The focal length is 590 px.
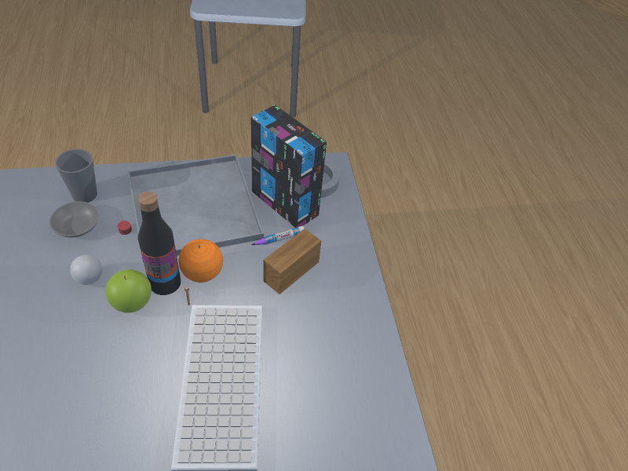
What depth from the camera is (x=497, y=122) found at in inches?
104.06

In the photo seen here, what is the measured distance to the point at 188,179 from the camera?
51.72 inches

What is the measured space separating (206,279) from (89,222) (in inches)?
11.96

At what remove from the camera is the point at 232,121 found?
99.20 inches

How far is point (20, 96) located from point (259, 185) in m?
1.781

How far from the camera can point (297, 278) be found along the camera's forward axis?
3.765ft

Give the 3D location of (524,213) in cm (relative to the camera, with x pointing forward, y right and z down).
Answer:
(227.1, 81.7, -8.7)

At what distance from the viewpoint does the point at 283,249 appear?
1114 mm

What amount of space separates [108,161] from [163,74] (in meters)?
0.615

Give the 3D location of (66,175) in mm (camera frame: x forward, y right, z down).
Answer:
(1176, -497, -121)

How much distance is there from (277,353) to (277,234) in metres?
0.268

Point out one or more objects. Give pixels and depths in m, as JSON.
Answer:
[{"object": "marker", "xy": [279, 236], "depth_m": 1.205}, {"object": "keyboard", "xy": [220, 390], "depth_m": 0.975}, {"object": "cap", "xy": [124, 228], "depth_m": 1.192}, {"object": "cup", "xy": [79, 180], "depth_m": 1.190}]

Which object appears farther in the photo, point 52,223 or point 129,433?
point 52,223

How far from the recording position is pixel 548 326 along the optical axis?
192.8cm

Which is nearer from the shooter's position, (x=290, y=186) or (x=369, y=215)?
(x=290, y=186)

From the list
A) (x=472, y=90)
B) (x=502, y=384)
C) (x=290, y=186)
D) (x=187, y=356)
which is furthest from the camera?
(x=472, y=90)

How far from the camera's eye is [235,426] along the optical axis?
935mm

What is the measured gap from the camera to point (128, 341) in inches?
40.94
